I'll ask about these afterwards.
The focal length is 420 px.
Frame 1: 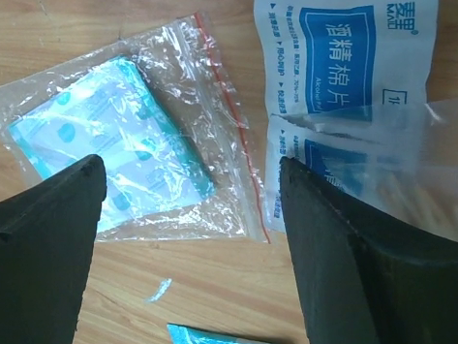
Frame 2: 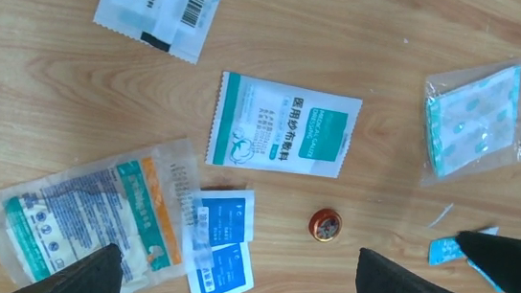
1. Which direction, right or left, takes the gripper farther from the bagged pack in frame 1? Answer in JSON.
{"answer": "right"}
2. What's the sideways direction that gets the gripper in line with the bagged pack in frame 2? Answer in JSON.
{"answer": "left"}
